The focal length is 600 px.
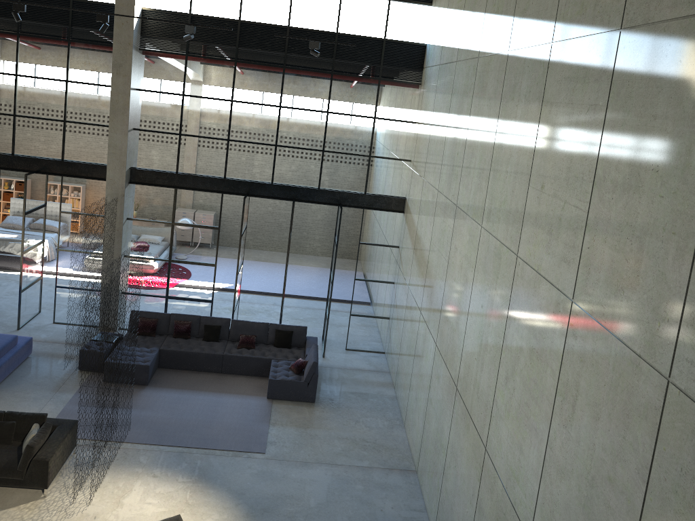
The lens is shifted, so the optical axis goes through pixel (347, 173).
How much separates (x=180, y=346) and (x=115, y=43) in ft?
21.4

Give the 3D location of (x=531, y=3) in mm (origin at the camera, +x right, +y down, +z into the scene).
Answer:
(2139, -1980, 6940)

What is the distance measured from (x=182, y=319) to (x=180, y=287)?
1070 millimetres

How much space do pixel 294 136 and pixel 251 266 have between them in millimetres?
7410

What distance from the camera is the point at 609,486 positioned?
4.22 meters

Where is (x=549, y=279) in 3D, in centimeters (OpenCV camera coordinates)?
(190, 100, 560)

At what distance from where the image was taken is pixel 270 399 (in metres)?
11.6

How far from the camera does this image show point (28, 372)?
38.0 feet

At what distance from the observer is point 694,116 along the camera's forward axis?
375 centimetres

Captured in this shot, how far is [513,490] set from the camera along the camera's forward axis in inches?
232

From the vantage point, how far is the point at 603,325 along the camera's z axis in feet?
15.0

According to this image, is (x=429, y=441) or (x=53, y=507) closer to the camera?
(x=53, y=507)

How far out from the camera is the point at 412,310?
1171 centimetres

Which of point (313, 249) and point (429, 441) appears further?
point (313, 249)

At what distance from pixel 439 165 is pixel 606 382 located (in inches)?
259

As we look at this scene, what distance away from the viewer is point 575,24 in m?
5.65

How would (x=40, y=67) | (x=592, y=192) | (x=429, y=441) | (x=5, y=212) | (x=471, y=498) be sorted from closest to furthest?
(x=592, y=192) < (x=471, y=498) < (x=429, y=441) < (x=40, y=67) < (x=5, y=212)

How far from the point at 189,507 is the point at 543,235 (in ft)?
21.1

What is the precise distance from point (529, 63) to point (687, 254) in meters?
3.55

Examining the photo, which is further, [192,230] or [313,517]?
[192,230]

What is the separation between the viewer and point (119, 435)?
9400mm

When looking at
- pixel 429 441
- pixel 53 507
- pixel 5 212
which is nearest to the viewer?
pixel 53 507

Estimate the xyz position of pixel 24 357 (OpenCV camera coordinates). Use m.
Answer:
(-6.45, 3.66, 11.87)
